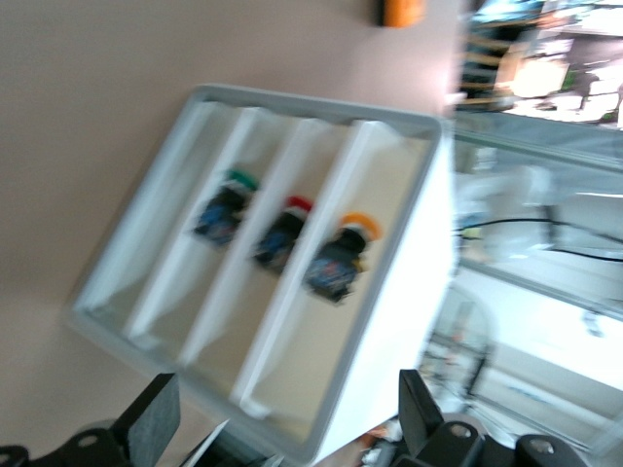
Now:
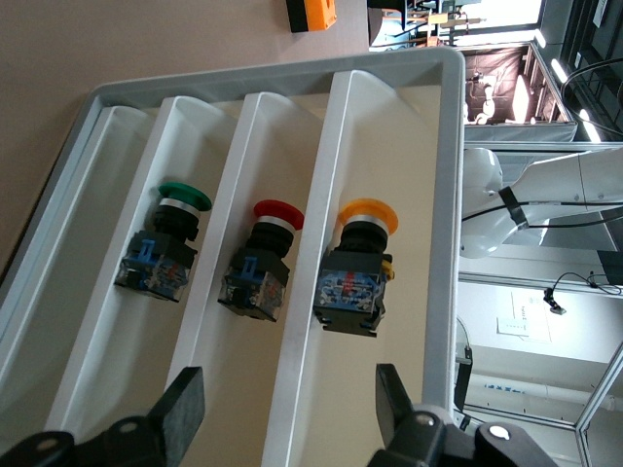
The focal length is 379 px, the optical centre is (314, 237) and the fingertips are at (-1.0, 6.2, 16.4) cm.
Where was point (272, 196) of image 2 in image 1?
[304, 192]
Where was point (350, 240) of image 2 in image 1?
[343, 239]
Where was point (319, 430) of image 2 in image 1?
[290, 361]
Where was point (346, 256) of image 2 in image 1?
[337, 249]
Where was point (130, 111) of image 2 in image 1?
[221, 106]
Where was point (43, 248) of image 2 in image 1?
[145, 198]
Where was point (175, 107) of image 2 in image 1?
[249, 116]
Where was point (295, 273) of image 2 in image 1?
[295, 254]
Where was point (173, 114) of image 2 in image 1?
[248, 120]
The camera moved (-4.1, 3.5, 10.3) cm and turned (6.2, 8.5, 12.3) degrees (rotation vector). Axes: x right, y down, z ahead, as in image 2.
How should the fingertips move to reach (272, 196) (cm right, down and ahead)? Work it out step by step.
Same point in image 1: (304, 192)
Lens distortion: small
Without the rotation = (304, 192) rotated by (-6.2, -8.5, -12.3) degrees = (243, 242)
Shift in y = 242 - 196 = 46 px
Pixels from centre = 242 - 237 = 5 px
Depth = (focal length · move down - pixels from centre · move ahead) / shift = (379 · 3.5 - 5 · 10.3) / 46 = (1326.5 - 51.5) / 46 = 1275 / 46 = 27.7 cm
Right of the camera = (x - centre x) · depth / focal length = (272 - 314) · 27.7 / 379 = -3.1 cm
Down from the camera = (y - centre y) · depth / focal length = (196 - 237) · 27.7 / 379 = -3.0 cm
From the fingertips = (right, down, depth) - fingertips = (-3.1, -3.0, 27.7) - (-1.0, 6.2, 16.4) = (-2.1, -9.2, 11.3) cm
Is that point where the fingertips would close? no
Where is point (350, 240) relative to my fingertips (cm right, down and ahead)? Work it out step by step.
Same point in image 1: (343, 239)
Lens distortion: small
Without the rotation = (343, 239) rotated by (-6.2, -8.5, -12.3) degrees = (291, 280)
Shift in x = 291 - 350 = -59 px
Pixels from centre = 291 - 314 = -23 px
Depth = (focal length · move right - pixels from centre · move ahead) / shift = (379 · (-4.1) - (-23) · 10.3) / (-59) = (-1553.9 - (-236.9)) / (-59) = -1317 / (-59) = 22.3 cm
Right of the camera = (x - centre x) · depth / focal length = (350 - 314) · 22.3 / 379 = 2.1 cm
Down from the camera = (y - centre y) · depth / focal length = (240 - 237) · 22.3 / 379 = 0.2 cm
From the fingertips = (right, down, depth) - fingertips = (2.1, 0.2, 22.3) - (-1.0, 6.2, 16.4) = (3.1, -6.0, 5.9) cm
Is that point where the fingertips would close? no
